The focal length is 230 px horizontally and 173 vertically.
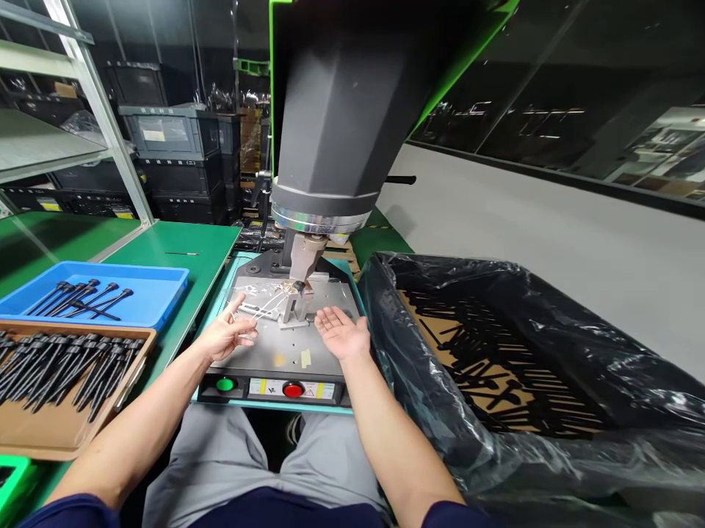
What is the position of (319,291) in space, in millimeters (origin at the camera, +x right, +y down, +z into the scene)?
(-100, 112, 723)

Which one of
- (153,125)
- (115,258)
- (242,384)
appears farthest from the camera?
(153,125)

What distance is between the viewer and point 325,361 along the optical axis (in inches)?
20.29

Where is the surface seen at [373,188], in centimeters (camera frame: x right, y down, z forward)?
(2.1, -11.9, 29.5)

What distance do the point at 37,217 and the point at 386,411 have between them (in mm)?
1593

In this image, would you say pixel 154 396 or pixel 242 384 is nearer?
pixel 154 396

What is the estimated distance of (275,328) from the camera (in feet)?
1.781

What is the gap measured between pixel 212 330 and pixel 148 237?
786 millimetres

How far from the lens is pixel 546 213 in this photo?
239.3cm

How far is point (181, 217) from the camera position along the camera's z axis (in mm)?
1265

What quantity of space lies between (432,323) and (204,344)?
75.4 cm

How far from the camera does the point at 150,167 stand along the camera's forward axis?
99.9cm

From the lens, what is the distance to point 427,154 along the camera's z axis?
218.0cm

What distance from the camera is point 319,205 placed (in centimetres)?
27.4

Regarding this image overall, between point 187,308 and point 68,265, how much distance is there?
0.433 meters

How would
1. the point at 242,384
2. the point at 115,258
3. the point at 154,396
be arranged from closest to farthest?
the point at 154,396 < the point at 242,384 < the point at 115,258

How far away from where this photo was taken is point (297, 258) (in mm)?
402

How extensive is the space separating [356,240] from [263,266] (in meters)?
2.403

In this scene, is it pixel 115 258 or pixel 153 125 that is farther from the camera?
pixel 153 125

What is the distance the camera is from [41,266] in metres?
0.716

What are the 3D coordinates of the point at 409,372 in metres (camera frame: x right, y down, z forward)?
(0.109, 0.302, 0.549)

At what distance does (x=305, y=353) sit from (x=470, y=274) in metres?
0.710

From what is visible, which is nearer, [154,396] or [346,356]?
[154,396]
